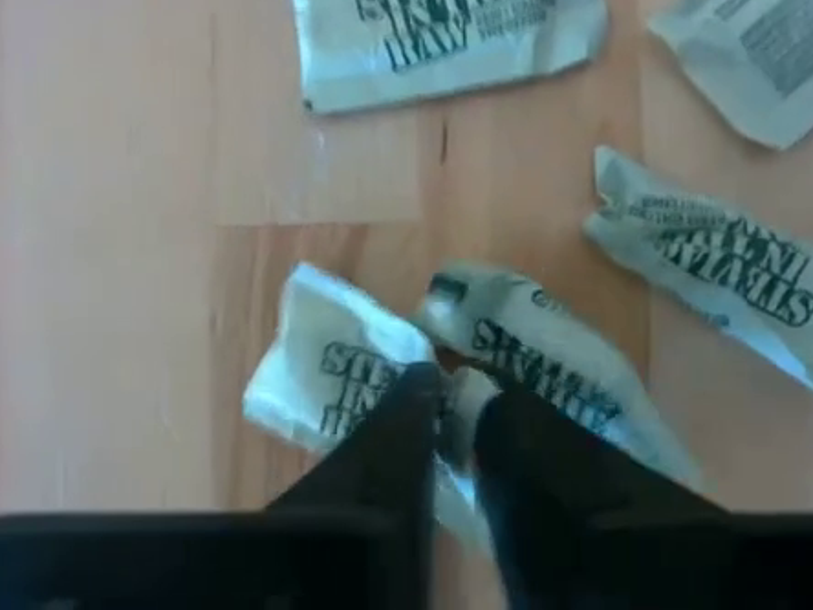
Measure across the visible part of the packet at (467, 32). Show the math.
Actual size ~ 5.9 cm
Edges: (297, 32), (605, 32)
Size in pixels = 605 - 297 = 308 px
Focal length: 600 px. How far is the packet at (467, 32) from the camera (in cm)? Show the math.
Distance = focal length * actual size / size in pixels = 600 * 5.9 / 308 = 11.5 cm
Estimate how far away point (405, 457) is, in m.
0.070
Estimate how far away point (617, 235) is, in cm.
11.1
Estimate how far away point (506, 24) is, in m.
0.111
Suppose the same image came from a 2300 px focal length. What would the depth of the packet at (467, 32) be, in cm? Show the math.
Distance = focal length * actual size / size in pixels = 2300 * 5.9 / 308 = 44.1 cm
